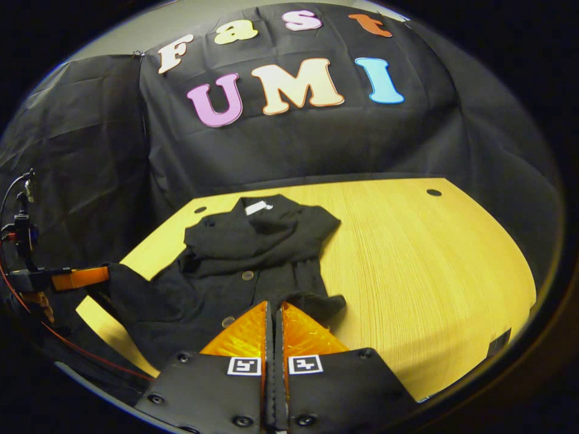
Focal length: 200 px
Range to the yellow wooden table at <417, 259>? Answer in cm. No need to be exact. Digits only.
31
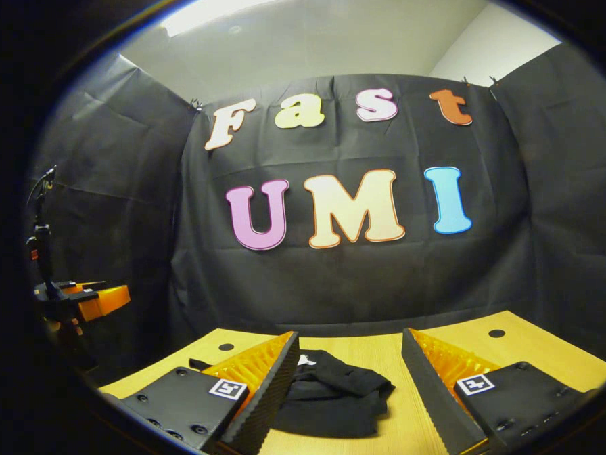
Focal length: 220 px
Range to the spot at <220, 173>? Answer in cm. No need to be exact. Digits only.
99
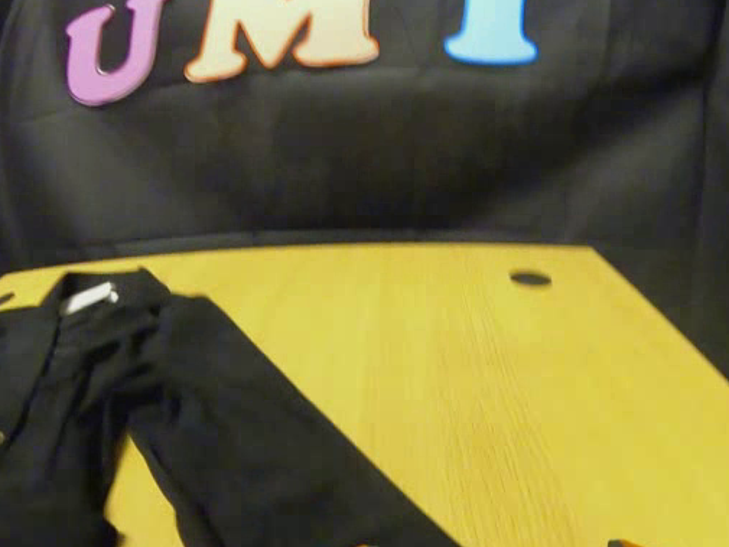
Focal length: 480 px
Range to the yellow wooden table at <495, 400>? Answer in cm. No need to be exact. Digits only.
33
